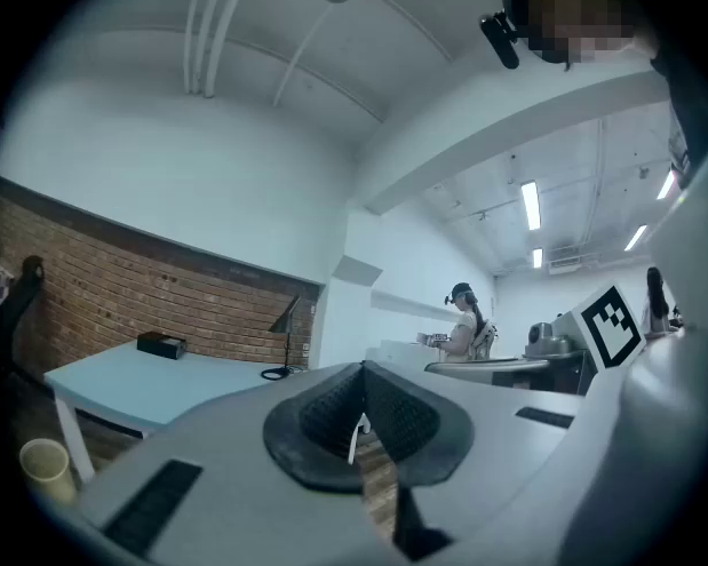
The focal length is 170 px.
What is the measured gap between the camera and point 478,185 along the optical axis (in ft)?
6.483

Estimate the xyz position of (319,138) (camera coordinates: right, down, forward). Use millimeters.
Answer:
(-372, -1501, 1467)

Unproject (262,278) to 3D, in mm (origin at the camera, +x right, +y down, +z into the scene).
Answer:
(-678, -31, 1202)

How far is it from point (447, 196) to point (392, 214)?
1.135m

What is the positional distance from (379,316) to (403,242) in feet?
3.033

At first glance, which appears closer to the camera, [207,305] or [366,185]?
[207,305]

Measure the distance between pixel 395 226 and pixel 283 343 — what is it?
1.699 meters

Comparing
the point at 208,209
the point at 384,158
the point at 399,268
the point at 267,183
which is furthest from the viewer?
the point at 399,268

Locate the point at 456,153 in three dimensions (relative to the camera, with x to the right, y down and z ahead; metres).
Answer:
(0.608, -0.771, 0.780)

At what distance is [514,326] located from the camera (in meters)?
3.713

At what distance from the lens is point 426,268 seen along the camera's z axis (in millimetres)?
2231

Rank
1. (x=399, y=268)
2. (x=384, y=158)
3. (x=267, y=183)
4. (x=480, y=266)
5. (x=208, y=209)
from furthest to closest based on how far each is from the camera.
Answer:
(x=480, y=266)
(x=399, y=268)
(x=384, y=158)
(x=267, y=183)
(x=208, y=209)

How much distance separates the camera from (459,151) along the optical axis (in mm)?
761

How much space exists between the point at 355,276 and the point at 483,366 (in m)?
1.301

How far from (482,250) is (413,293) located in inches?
122.31

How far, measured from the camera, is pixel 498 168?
1629mm

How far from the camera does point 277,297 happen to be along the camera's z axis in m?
1.250

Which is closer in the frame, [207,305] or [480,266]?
[207,305]

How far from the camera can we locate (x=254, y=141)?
108.0cm

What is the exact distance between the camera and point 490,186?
1930mm

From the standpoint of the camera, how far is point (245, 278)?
1129mm

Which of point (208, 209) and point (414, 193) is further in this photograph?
point (414, 193)

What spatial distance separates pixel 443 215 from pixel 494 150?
7.248ft
